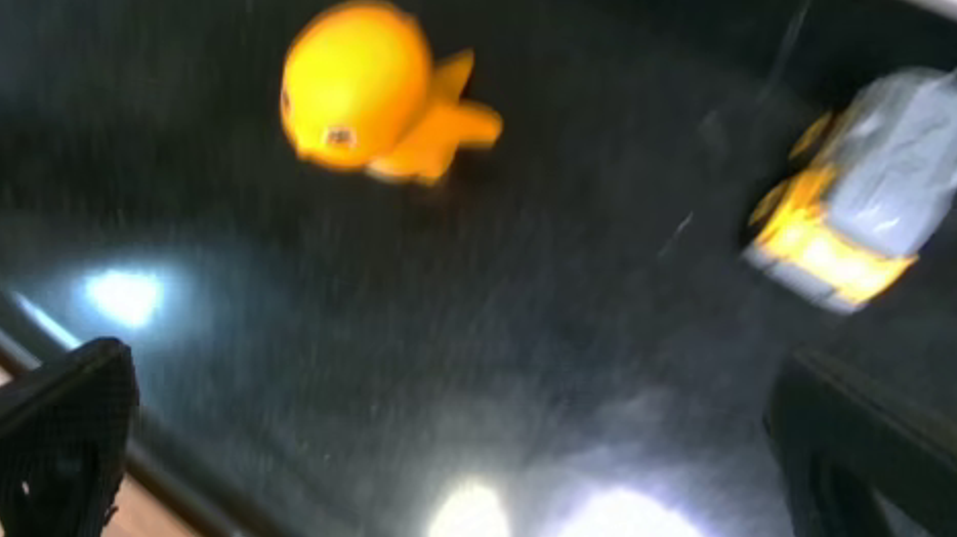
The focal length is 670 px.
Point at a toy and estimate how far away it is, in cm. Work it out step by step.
Location: (847, 218)
Edge pixels: (791, 285), (953, 74)
Size in pixels = sqrt((953 - 791)^2 + (285 - 74)^2) = 266 px
Physical size ≈ 11.3 cm
Distance = focal length * physical size / size in pixels = 670 * 11.3 / 266 = 28.5 cm
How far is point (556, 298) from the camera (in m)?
0.362
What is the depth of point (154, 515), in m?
0.375
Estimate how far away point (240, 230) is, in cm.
40.3
